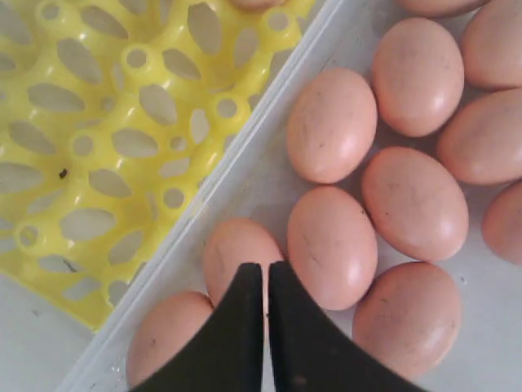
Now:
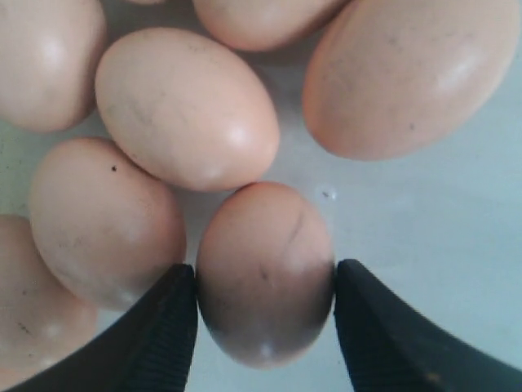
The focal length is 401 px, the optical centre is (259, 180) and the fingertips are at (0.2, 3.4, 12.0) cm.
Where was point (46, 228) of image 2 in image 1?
[316, 229]
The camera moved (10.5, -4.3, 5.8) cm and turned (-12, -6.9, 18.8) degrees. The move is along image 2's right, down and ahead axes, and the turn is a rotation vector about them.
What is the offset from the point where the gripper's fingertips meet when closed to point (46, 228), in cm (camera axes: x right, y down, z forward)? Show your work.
In image 1: (316, 229)
Lens distortion: small
With the camera's turn undone = (316, 229) rotated by (12, 6.9, -18.8) degrees = (365, 117)
Disparity in x = 365 - 46 = 319 px
Pixels from centre = 365 - 259 = 106 px
Depth = (focal length * move right - pixels from centre * move ahead) / disparity = (401 * 10.5 - 106 * 5.8) / 319 = (4210.5 - 614.8) / 319 = 3595.7 / 319 = 11.3 cm
Right of the camera = (x - centre x) * depth / focal length = (46 - 259) * 11.3 / 401 = -6.0 cm
Down from the camera = (y - centre y) * depth / focal length = (228 - 180) * 11.3 / 401 = 1.4 cm
Offset = (right, down, depth) - fingertips = (-6.0, 1.4, 11.3) - (0.2, 3.4, 12.0) = (-6.2, -2.0, -0.7) cm
Would closing now pinch that exact spot? no
